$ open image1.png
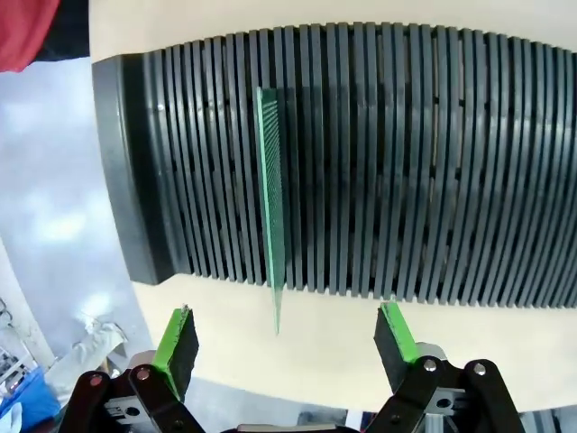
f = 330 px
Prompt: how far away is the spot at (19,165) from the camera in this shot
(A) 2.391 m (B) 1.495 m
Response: (B)

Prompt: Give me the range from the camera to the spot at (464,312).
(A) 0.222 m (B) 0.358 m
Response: (A)

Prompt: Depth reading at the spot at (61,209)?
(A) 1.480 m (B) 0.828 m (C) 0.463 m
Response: (A)

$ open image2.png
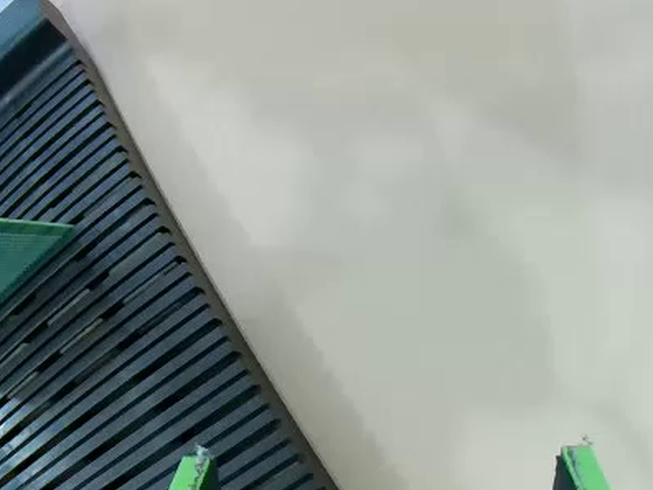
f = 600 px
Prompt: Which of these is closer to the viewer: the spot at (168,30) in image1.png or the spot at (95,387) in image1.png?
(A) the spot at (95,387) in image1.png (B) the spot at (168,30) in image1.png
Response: (A)

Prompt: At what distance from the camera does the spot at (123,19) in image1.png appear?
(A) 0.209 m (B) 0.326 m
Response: (A)

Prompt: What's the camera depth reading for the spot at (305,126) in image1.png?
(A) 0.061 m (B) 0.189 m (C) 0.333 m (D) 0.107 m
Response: (B)

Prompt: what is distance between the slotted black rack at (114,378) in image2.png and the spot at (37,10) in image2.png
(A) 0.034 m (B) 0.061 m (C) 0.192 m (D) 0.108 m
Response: (C)

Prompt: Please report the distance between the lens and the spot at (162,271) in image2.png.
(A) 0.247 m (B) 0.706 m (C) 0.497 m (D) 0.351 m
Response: (A)

